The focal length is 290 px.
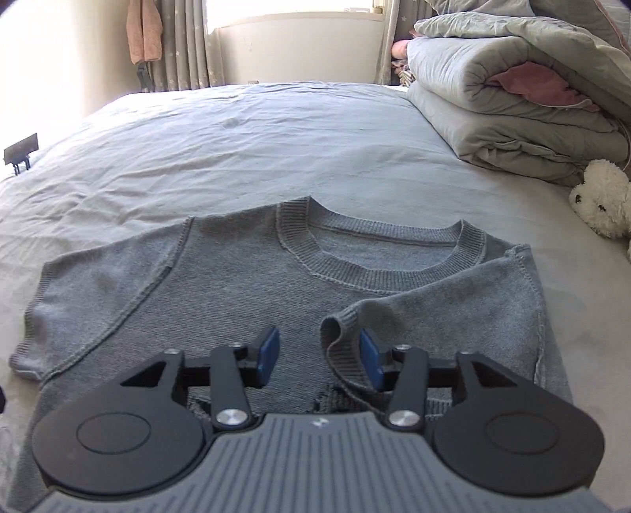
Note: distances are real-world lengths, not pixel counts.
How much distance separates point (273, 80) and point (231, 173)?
2107 millimetres

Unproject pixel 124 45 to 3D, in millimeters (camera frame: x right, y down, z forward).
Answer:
(-1575, -1761, 1487)

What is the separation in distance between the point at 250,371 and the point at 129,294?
0.178 metres

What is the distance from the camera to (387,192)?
33.5 centimetres

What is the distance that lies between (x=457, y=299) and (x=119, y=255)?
30.1 centimetres

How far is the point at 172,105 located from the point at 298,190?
85.4 cm

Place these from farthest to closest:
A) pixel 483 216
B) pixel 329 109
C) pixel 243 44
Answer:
pixel 243 44 → pixel 329 109 → pixel 483 216

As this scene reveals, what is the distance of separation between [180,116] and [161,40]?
189.7cm

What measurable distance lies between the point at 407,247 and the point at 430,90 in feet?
1.859

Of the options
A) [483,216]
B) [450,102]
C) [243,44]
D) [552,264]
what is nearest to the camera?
[552,264]

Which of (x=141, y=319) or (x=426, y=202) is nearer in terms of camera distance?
(x=141, y=319)

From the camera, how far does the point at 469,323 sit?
7.23 inches

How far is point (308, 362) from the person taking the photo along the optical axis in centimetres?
16.9

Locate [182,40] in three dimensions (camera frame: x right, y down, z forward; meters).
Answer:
(-1.076, -1.750, 1.641)

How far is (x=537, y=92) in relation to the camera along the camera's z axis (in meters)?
0.319

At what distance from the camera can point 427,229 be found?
27.1 cm

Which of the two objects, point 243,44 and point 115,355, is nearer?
point 115,355

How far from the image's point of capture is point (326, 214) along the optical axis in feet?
0.928

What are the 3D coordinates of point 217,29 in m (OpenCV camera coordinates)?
(-0.801, -1.838, 1.677)

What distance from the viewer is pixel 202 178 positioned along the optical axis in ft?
1.202

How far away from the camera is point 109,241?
0.866ft

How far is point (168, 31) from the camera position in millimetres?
1562

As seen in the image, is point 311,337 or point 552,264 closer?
point 311,337
